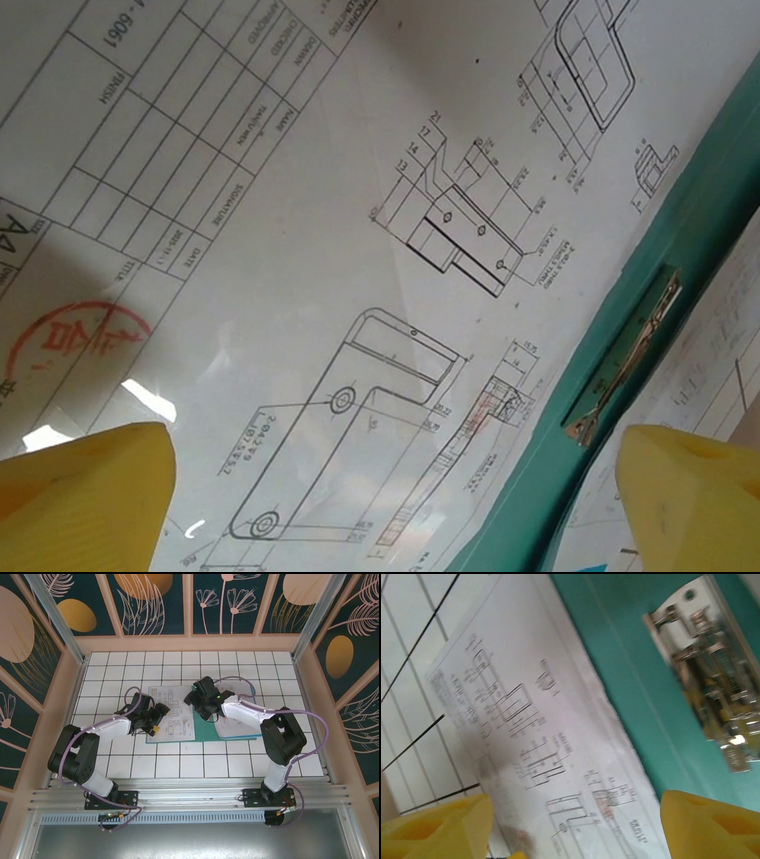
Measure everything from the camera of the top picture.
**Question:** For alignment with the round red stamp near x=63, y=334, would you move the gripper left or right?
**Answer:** left

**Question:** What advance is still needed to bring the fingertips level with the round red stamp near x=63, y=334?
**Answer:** 0.4 in

